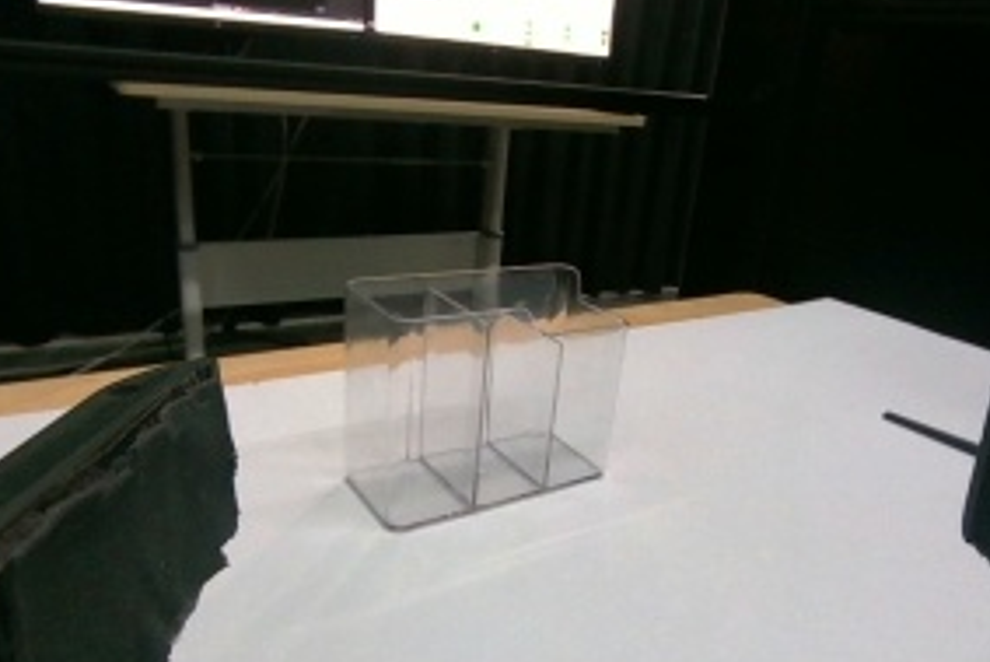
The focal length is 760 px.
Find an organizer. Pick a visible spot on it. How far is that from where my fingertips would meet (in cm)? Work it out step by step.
Where the fingertips would meet: pixel (592, 415), depth ≈ 11.4 cm
Organizer: pixel (484, 352), depth ≈ 33.4 cm
Forward = object depth − fingertip depth = 33.4 − 11.4 = 22.0 cm
Right of the fingertips ≈ -2.9 cm
Down from the fingertips ≈ -1.3 cm
Total distance = √(forward² + right² + down²) = √(22.0² + (-2.9)² + (-1.3)²) = 22.2 cm
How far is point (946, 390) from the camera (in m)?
0.580
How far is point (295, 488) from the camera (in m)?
0.369
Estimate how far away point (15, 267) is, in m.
1.900
